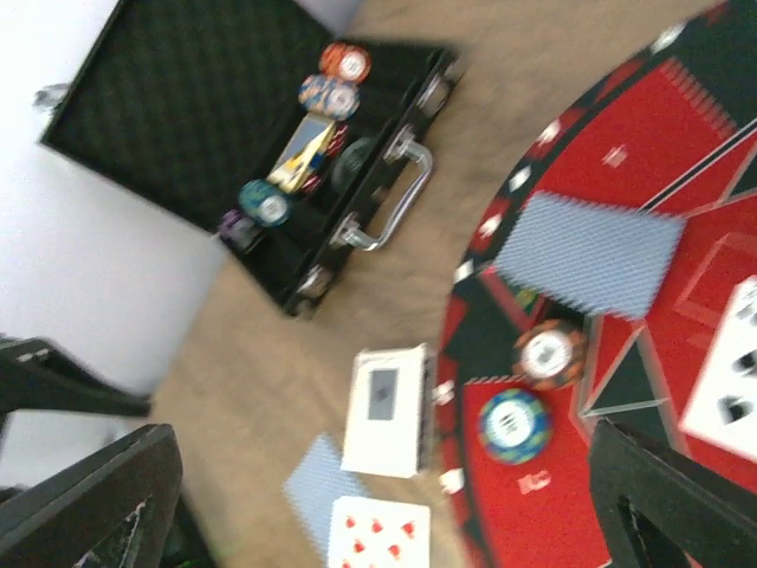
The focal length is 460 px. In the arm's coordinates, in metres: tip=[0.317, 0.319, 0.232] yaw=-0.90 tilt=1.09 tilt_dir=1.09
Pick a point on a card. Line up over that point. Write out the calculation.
Card: pixel (376, 533)
Spot straight below the gripper: (630, 504)
Error right in the image ~ -0.174 m
Error up in the image ~ -0.014 m
Image right, in the arm's axes = (cos(yaw), sin(yaw)) = (cos(-0.90), sin(-0.90)) = (0.622, -0.783)
Image up, in the arm's axes = (-sin(yaw), cos(yaw)) = (0.783, 0.622)
Move = error right * image right + error up * image up = -0.174 * (0.622, -0.783) + (-0.014) * (0.783, 0.622) = (-0.119, 0.128) m
Goal = tip + move = (0.317, 0.319) + (-0.119, 0.128) = (0.198, 0.447) m
Length of the move = sqrt((-0.119)**2 + 0.128**2) = 0.175 m
Lined up to begin with (within 0.02 m)? 0.175 >= 0.02, so no
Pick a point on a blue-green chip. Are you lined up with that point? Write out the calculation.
Blue-green chip: pixel (513, 420)
Spot straight below the gripper: (630, 504)
Error right in the image ~ -0.052 m
Error up in the image ~ 0.047 m
Image right, in the arm's axes = (cos(yaw), sin(yaw)) = (cos(-0.90), sin(-0.90)) = (0.622, -0.783)
Image up, in the arm's axes = (-sin(yaw), cos(yaw)) = (0.783, 0.622)
Move = error right * image right + error up * image up = -0.052 * (0.622, -0.783) + 0.047 * (0.783, 0.622) = (0.004, 0.070) m
Goal = tip + move = (0.317, 0.319) + (0.004, 0.070) = (0.321, 0.389) m
Length of the move = sqrt(0.004**2 + 0.070**2) = 0.070 m
Lined up (within 0.02 m)? 0.070 >= 0.02, so no
